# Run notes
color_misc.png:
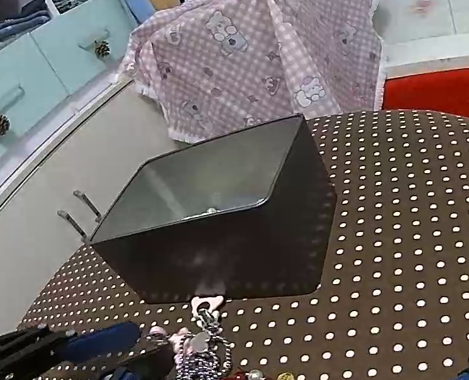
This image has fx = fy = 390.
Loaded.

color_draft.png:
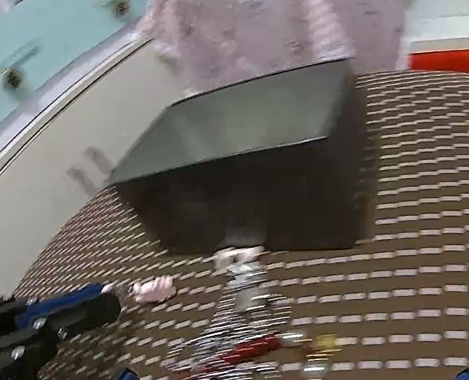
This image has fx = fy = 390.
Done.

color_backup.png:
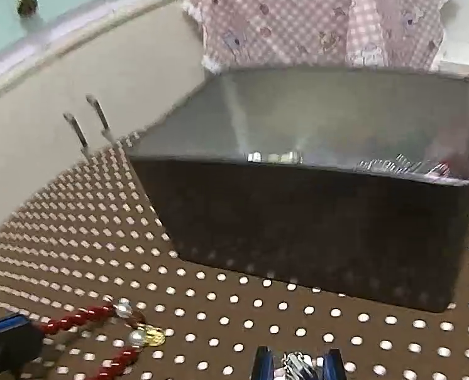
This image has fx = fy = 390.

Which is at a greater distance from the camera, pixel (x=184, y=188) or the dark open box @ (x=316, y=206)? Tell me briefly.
Pixel (x=184, y=188), it's more distant.
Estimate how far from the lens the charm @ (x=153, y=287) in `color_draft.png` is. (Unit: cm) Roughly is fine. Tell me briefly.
I'd say 23cm.
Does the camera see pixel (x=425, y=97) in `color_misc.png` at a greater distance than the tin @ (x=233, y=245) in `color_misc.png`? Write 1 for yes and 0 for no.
1
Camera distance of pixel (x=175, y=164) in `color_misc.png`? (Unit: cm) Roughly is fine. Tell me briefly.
Around 29cm.
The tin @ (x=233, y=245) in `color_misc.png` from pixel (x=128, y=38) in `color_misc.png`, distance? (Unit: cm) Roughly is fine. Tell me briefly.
It comes to 119cm.
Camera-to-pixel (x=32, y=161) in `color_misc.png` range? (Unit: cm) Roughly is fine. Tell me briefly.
Maybe 84cm.
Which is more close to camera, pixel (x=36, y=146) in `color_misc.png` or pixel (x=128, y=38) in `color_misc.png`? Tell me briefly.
Pixel (x=36, y=146) in `color_misc.png` sits closer.
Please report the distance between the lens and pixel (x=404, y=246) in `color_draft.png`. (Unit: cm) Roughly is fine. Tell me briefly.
17cm, roughly.
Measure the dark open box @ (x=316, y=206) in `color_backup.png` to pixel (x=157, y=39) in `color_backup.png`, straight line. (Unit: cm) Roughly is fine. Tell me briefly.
approx 92cm
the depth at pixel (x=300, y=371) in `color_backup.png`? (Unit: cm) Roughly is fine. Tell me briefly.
It's roughly 12cm from the lens.
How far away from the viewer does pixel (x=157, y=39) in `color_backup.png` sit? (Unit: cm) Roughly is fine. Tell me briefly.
Roughly 94cm.
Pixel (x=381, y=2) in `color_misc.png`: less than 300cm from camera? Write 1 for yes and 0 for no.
1
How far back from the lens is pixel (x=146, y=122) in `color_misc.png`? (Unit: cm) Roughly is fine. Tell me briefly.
It's about 113cm away.
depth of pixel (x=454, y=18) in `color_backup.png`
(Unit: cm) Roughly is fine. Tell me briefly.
Looks like 124cm.
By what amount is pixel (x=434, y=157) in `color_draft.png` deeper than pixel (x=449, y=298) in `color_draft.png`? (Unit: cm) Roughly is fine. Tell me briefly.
It's 7cm farther away.
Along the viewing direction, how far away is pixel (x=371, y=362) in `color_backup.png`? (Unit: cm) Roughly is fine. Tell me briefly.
Somewhere near 13cm.
